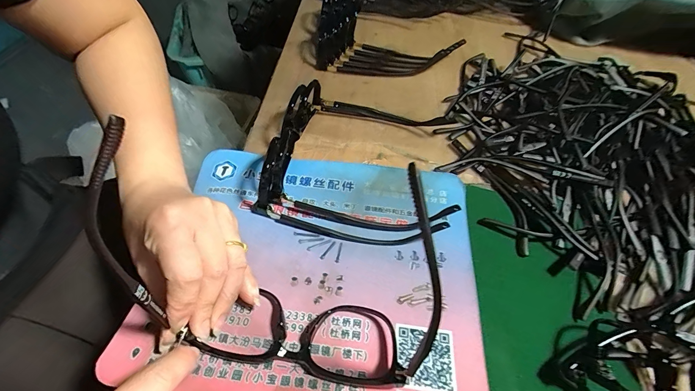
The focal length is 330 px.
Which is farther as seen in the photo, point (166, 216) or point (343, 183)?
point (343, 183)

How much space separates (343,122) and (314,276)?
0.176 meters

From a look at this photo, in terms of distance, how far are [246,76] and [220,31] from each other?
23.8cm

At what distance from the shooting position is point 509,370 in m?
0.217

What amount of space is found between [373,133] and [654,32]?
50.6 centimetres

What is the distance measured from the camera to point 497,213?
0.292m

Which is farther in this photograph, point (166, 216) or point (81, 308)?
point (81, 308)

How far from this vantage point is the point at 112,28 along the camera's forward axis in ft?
0.888

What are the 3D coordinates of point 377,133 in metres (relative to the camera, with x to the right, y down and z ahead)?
(0.032, -0.066, 0.348)

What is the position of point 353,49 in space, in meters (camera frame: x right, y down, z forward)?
(0.008, -0.193, 0.432)

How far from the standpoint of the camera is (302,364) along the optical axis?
0.690 ft

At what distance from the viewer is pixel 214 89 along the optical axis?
1126 millimetres

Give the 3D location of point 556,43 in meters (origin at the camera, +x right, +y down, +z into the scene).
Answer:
(0.307, -0.223, 0.481)

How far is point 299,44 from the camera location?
17.33 inches

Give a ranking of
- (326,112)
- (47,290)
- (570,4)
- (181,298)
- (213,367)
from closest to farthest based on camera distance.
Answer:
(181,298)
(213,367)
(47,290)
(326,112)
(570,4)

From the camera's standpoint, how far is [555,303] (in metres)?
0.247

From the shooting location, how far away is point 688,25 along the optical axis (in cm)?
48.1

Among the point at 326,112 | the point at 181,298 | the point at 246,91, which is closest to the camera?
the point at 181,298

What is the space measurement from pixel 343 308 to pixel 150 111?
0.231 meters

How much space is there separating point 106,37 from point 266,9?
122.9 cm

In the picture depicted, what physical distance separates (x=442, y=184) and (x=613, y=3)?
1.273 feet

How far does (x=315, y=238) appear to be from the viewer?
0.872ft

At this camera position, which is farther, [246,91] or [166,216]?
[246,91]
